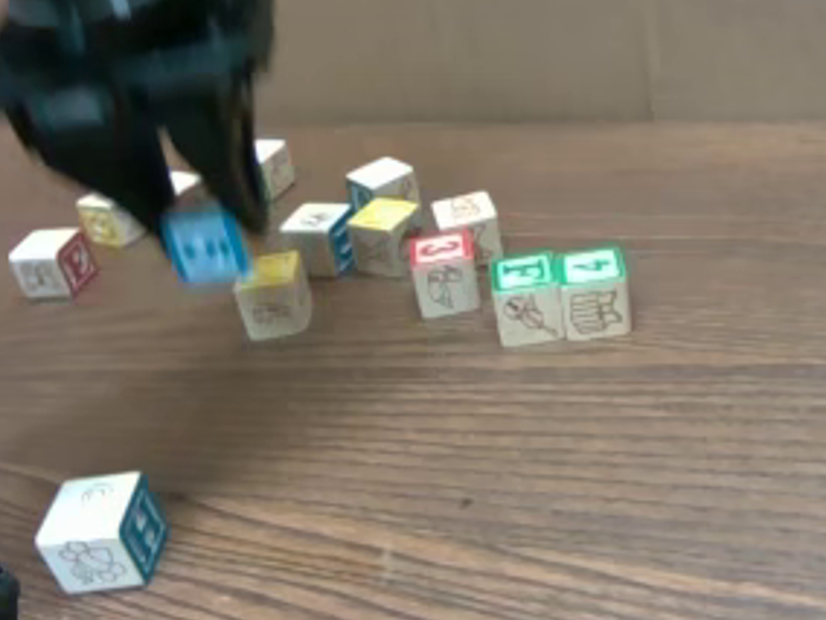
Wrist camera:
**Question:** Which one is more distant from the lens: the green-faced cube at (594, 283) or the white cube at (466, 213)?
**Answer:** The white cube is more distant.

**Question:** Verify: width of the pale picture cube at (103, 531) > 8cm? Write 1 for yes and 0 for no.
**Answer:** 0

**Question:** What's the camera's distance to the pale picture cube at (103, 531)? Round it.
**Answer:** I'd estimate 33cm.

